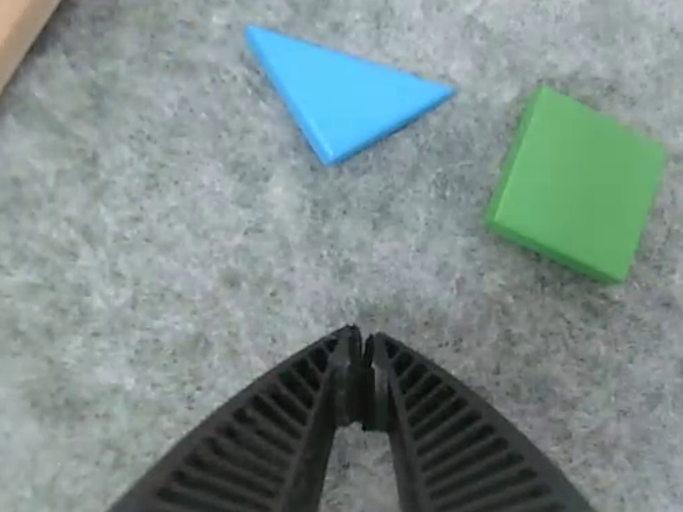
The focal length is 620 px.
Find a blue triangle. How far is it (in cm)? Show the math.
Position in the image: (344, 100)
Endpoints: (320, 159), (351, 55)
Size in pixels = sqrt((351 - 320)**2 + (159 - 55)**2) = 109 px
Actual size ~ 2.4 cm
Depth = focal length * actual size / size in pixels = 620 * 2.4 / 109 = 13.7 cm
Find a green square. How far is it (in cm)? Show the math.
Position in the image: (578, 182)
Endpoints: (551, 257), (605, 116)
Size in pixels = sqrt((605 - 551)**2 + (257 - 116)**2) = 151 px
Actual size ~ 3.6 cm
Depth = focal length * actual size / size in pixels = 620 * 3.6 / 151 = 14.8 cm
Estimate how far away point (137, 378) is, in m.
0.129
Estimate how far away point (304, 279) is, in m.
0.138
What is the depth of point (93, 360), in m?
0.127
